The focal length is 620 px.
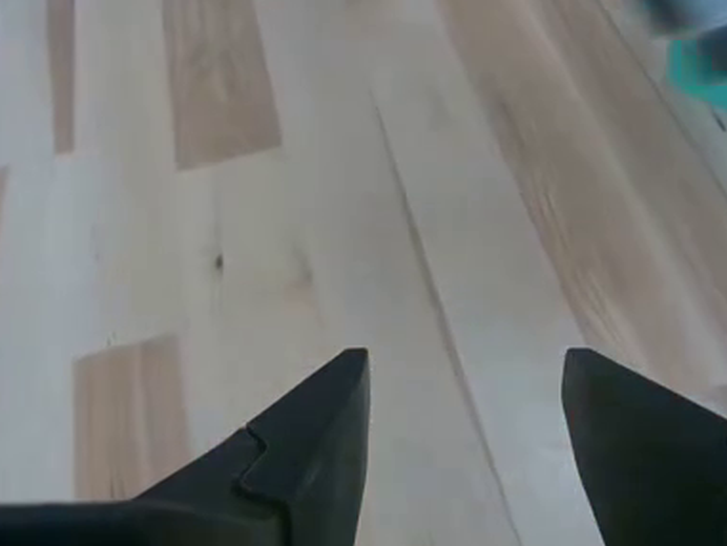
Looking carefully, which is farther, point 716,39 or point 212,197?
point 212,197

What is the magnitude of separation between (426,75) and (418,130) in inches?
1.29

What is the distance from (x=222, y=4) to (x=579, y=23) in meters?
0.18

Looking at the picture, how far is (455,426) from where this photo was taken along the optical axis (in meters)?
0.20

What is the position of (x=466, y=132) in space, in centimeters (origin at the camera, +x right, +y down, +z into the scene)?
(4.4, -6.0, 26.1)

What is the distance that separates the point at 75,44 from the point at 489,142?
8.30 inches

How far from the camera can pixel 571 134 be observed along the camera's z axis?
0.836 feet

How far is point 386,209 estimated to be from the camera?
247mm

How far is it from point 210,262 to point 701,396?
0.18 m

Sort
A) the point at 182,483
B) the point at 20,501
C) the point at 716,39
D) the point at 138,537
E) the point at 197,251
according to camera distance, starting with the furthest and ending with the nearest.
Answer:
the point at 197,251 > the point at 20,501 > the point at 716,39 > the point at 182,483 > the point at 138,537

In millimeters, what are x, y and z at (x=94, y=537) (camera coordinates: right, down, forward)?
(-16, 15, 37)

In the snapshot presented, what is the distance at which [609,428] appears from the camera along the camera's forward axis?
85 millimetres

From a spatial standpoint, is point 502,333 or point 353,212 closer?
point 502,333

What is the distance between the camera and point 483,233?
0.24m

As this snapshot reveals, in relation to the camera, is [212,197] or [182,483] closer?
[182,483]

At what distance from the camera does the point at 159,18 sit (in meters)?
0.32

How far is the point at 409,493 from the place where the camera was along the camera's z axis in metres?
0.20

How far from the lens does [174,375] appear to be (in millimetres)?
223

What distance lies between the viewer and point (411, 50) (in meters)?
0.29

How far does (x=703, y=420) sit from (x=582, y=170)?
18.9 cm

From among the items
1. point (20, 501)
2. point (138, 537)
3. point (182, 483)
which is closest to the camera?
point (138, 537)

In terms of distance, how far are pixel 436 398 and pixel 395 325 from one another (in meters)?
0.03

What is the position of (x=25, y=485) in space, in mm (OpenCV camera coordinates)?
(-110, 70, 211)
